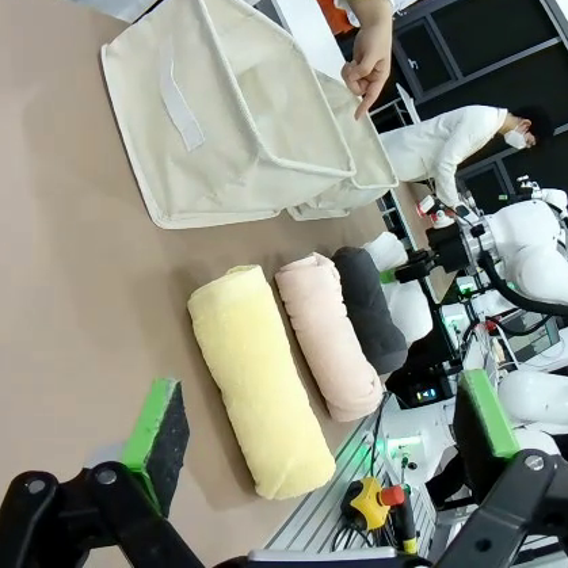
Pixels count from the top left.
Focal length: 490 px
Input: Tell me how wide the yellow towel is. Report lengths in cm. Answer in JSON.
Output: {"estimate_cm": 7.5}
